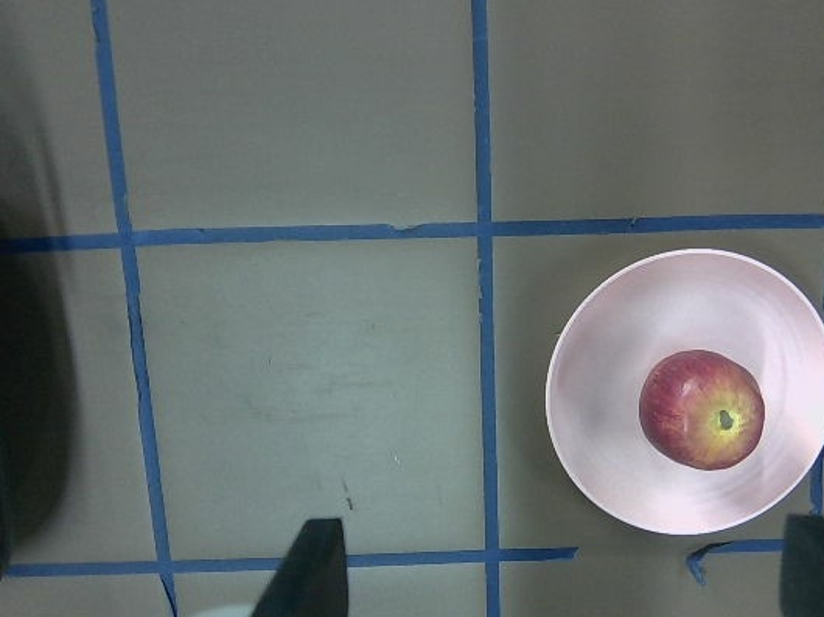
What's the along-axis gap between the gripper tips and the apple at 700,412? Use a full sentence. The remaining forward travel before the fingers are even with the apple at 700,412 is 0.276 m.
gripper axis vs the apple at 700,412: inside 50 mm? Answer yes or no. No.
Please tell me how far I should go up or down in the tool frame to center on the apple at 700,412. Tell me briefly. Move the gripper 0.051 m down.
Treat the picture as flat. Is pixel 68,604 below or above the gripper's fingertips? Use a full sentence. In the picture, pixel 68,604 is below the gripper's fingertips.
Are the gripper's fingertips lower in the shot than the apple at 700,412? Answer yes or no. Yes.
